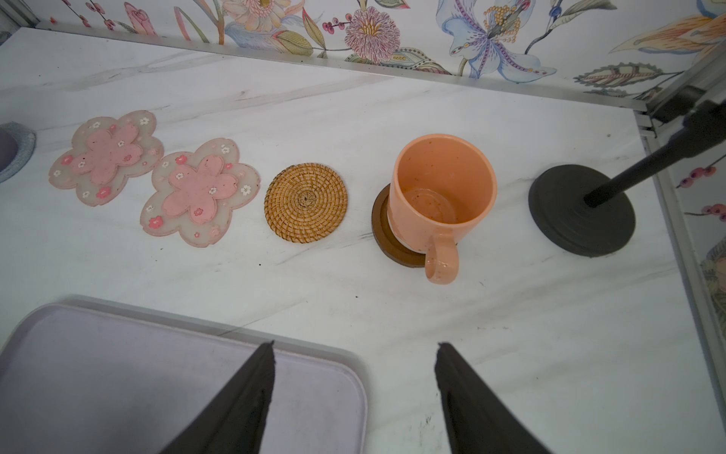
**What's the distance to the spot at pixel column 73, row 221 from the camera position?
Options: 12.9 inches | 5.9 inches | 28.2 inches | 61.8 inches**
12.9 inches

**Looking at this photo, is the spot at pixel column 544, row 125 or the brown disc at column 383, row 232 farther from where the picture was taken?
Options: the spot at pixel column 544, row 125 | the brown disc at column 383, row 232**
the spot at pixel column 544, row 125

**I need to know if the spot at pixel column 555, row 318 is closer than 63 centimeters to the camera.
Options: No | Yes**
Yes

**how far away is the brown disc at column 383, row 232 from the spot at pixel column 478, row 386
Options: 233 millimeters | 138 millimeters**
233 millimeters

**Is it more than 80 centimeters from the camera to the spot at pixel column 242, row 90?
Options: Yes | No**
No

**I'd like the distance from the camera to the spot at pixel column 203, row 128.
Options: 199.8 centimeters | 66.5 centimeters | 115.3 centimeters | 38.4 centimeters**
38.4 centimeters

